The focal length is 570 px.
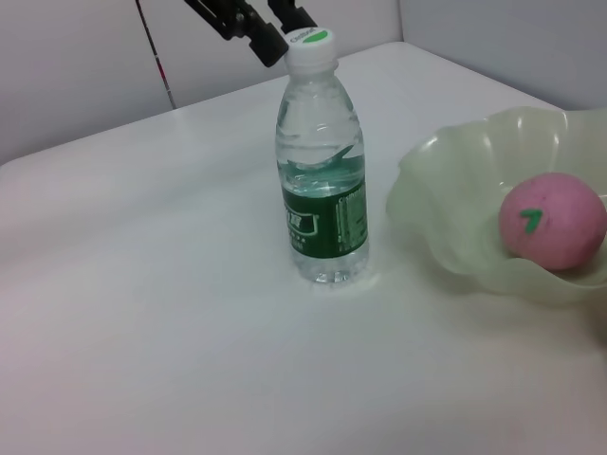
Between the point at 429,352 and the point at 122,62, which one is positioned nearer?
the point at 429,352

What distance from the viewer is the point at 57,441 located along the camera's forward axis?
356 mm

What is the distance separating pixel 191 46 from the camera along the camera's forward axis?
31.76 inches

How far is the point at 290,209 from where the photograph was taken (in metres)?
0.403

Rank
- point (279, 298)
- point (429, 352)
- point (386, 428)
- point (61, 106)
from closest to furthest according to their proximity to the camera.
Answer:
point (386, 428) < point (429, 352) < point (279, 298) < point (61, 106)

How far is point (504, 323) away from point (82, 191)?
47.4 centimetres

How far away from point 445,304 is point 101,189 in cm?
41.6

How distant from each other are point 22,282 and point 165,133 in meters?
0.290

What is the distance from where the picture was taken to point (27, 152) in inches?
31.22

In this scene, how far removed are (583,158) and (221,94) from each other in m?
0.546

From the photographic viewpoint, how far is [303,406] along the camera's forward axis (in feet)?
1.123

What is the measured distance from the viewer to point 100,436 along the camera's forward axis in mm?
353

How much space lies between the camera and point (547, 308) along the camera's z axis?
1.212 ft

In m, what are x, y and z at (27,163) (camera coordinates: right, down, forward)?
(-0.357, -0.083, 0.734)

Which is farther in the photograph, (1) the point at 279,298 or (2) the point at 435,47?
(2) the point at 435,47

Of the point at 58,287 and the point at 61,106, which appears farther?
the point at 61,106

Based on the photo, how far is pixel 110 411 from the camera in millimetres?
368

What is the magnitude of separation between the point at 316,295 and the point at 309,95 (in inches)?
5.77

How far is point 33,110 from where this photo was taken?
770 mm

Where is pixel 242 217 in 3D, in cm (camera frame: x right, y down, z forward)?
(-6.3, -1.1, 53.1)

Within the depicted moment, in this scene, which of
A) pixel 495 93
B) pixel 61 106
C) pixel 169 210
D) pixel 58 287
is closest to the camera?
pixel 58 287

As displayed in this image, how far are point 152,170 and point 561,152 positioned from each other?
1.386 ft

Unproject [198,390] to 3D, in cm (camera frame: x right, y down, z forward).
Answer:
(-7.1, 10.3, 36.8)
